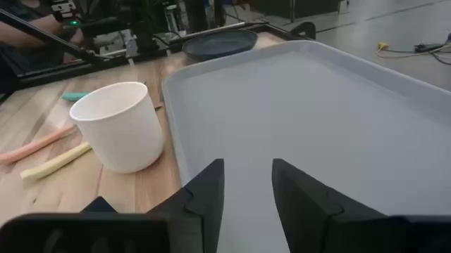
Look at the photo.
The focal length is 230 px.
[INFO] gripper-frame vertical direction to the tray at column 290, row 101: down
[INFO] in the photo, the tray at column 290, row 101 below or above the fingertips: above
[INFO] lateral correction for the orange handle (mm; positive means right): -331
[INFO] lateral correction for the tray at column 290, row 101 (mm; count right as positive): +92
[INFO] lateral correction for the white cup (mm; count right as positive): -126
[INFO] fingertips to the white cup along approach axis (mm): 126
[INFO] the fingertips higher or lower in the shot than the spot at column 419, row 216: higher
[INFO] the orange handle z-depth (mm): 334
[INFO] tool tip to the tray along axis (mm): 267
